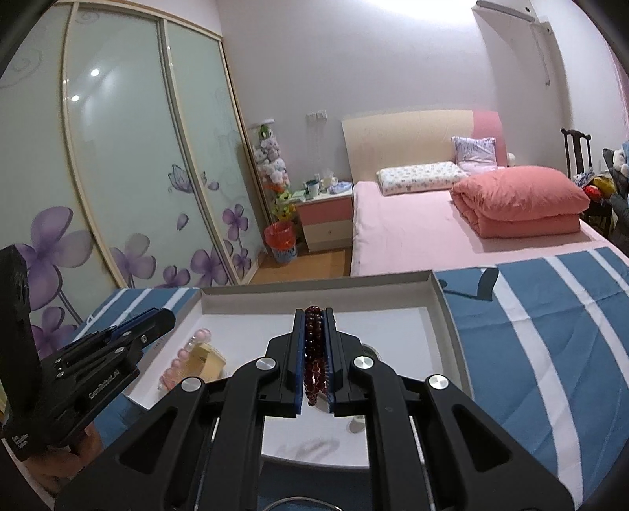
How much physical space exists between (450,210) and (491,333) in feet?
3.937

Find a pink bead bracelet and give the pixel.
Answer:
[185,356]

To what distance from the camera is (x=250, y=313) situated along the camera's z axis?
12.46 inches

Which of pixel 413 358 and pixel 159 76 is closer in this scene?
pixel 413 358

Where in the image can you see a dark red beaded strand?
(313,354)

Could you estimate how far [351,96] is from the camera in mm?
1716

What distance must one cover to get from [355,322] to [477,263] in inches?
29.71

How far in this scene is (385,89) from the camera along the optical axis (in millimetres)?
1628

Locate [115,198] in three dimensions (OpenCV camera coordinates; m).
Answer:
(-0.917, -0.260, 0.817)

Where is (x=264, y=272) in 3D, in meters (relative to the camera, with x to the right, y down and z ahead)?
(-0.413, 0.144, 1.983)

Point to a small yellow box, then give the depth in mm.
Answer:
(208, 360), 206 mm

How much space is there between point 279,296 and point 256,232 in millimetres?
1890

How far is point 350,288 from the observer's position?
28.8cm

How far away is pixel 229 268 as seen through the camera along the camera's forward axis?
1.660m

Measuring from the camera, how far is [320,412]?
0.567 feet

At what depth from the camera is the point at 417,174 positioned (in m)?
1.581

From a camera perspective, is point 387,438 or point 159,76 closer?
point 387,438

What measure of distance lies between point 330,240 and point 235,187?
89.7cm

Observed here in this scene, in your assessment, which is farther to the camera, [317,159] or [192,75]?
[317,159]

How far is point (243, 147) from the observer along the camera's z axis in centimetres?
200.7
